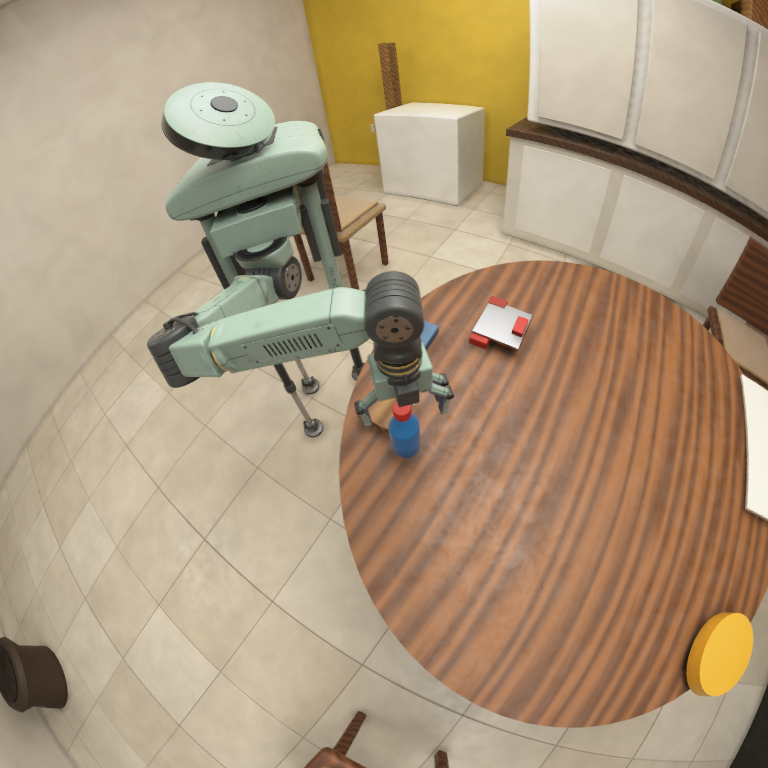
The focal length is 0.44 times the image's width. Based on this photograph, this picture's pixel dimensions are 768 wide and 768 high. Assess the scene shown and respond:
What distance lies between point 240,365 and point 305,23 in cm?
447.3

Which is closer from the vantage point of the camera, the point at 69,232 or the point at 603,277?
the point at 603,277

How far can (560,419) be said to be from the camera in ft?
2.304

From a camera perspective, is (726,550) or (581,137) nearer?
(726,550)

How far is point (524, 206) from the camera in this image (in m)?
2.112

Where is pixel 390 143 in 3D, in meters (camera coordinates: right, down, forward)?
(0.059, -2.170, 2.529)

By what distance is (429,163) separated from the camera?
8.270 ft

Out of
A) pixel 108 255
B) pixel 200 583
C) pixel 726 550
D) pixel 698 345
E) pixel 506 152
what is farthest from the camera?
pixel 506 152

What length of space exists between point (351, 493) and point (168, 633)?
1381 mm

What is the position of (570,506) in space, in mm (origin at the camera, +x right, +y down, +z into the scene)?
(380, 250, 589)

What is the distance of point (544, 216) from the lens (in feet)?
6.822

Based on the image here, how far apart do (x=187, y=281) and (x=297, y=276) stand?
96.82 inches

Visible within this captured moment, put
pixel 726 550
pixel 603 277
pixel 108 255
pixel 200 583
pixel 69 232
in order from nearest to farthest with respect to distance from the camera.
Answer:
pixel 726 550, pixel 603 277, pixel 200 583, pixel 69 232, pixel 108 255

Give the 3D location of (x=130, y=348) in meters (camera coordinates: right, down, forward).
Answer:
(-2.038, -0.285, 2.189)

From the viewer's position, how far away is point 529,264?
1026 millimetres

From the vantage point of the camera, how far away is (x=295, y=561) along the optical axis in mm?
1254

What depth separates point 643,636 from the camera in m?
0.396

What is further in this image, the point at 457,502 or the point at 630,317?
the point at 630,317

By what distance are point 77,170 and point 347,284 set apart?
7.941 ft

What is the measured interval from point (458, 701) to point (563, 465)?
104.6 centimetres

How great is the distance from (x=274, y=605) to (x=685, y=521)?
56.52 inches

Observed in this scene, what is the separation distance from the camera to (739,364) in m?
0.955

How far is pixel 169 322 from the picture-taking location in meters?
0.455
